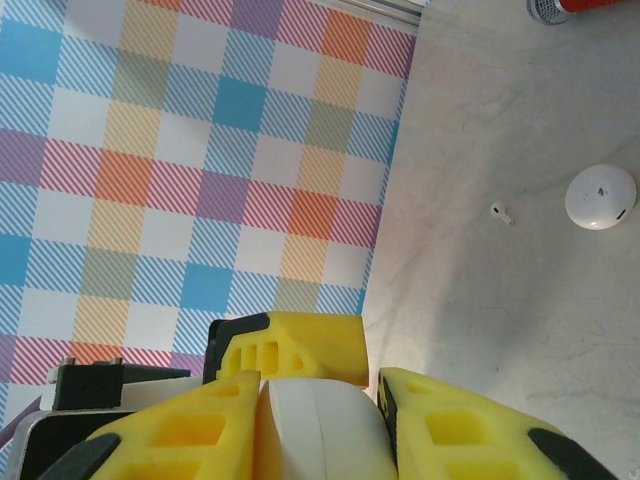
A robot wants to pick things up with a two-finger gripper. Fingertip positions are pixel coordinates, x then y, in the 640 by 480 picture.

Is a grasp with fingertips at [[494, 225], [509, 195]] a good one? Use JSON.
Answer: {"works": true}

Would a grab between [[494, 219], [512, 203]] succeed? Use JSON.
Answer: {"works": true}

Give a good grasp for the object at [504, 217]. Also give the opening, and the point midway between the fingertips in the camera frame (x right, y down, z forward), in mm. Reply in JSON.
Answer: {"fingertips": [[488, 226], [520, 198]], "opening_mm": 50, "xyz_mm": [198, -30, 411]}

